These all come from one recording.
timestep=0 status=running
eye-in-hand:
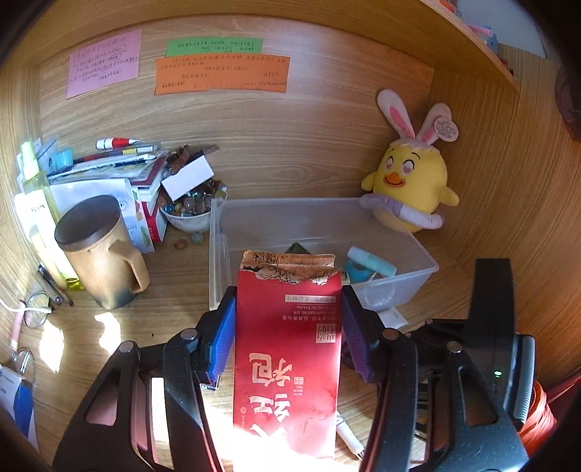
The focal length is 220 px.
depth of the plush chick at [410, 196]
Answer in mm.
approximately 333 millimetres

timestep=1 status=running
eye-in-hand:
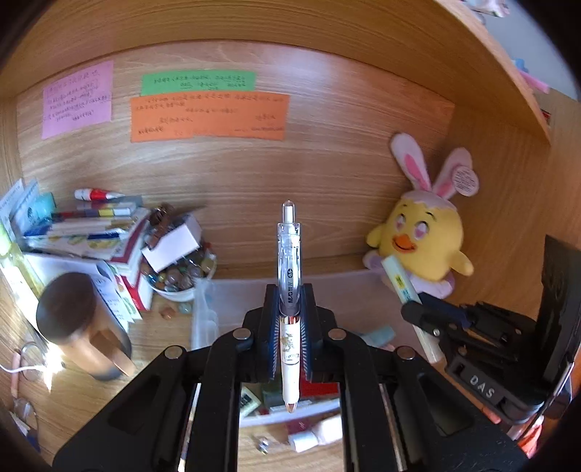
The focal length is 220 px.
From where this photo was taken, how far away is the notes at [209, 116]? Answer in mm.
approximately 237 millimetres

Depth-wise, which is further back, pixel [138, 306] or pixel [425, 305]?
pixel [138, 306]

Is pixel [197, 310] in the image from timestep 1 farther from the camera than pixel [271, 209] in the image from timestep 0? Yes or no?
no

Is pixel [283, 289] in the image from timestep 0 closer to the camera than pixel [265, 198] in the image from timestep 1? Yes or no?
yes

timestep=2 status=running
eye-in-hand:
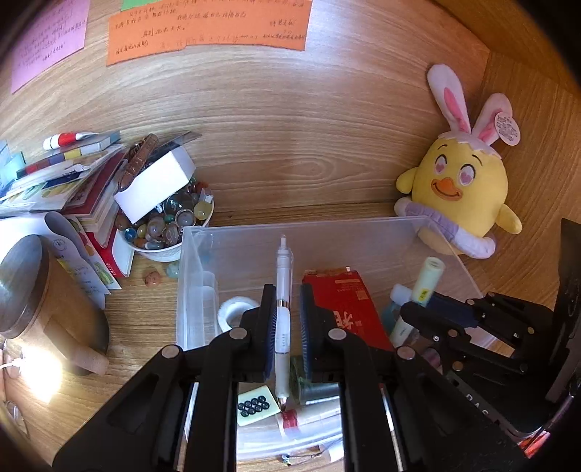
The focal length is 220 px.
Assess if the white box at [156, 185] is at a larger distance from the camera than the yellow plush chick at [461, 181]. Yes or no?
no

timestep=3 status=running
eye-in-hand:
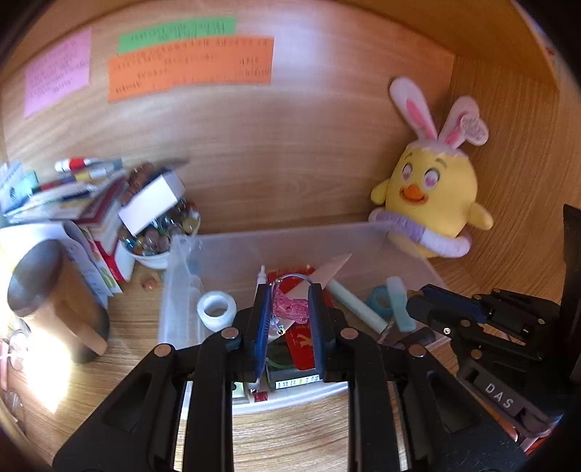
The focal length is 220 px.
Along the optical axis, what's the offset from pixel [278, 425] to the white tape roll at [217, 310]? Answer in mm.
approximately 61 millimetres

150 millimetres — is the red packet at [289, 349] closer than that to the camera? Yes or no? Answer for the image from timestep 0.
yes

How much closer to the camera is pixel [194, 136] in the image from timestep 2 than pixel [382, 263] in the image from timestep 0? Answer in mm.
73 millimetres

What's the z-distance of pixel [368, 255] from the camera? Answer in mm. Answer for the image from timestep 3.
approximately 288 millimetres

